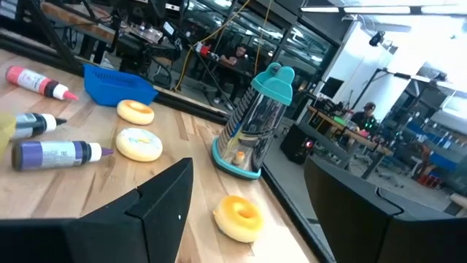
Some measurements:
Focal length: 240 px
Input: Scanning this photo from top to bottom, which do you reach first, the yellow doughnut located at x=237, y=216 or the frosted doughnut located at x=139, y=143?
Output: the frosted doughnut
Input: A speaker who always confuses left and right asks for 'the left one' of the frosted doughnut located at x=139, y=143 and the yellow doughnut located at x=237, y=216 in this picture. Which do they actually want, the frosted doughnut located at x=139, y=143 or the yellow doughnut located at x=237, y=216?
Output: the yellow doughnut
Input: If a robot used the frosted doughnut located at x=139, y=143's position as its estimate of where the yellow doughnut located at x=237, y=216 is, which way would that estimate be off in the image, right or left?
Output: left
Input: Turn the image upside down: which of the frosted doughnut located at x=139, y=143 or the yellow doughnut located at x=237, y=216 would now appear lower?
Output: the frosted doughnut
